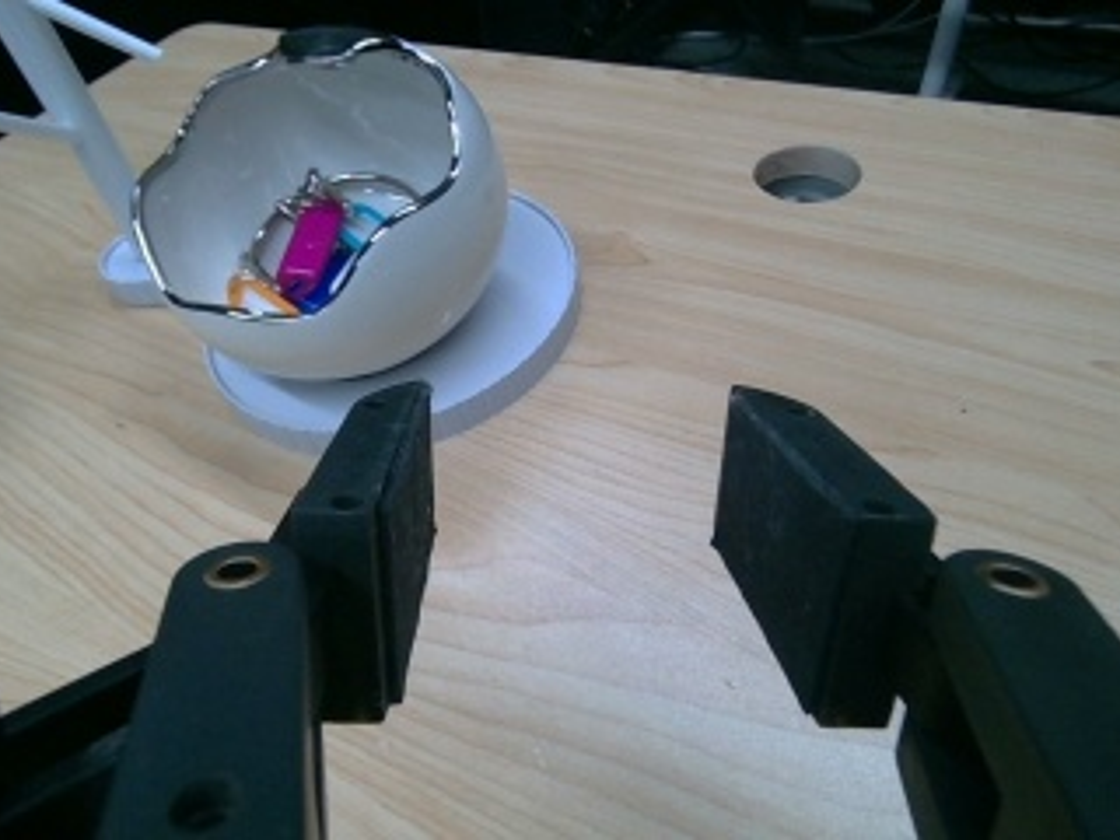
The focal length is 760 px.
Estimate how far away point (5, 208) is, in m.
0.478
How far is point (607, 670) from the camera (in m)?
0.225
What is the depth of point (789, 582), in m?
0.086
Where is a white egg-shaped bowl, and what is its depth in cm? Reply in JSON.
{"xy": [344, 106], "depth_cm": 31.2}
